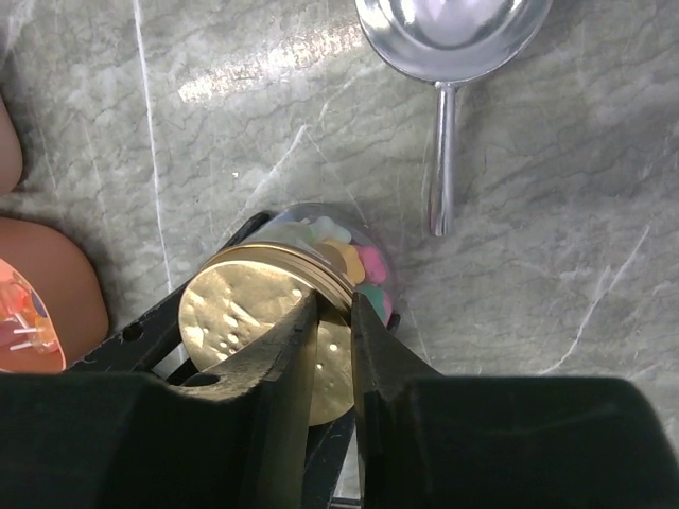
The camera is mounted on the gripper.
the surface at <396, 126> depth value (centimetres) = 17.9
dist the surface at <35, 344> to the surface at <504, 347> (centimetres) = 31.0
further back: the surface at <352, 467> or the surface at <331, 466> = surface at <352, 467>
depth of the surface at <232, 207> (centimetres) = 22.1
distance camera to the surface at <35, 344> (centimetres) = 29.1
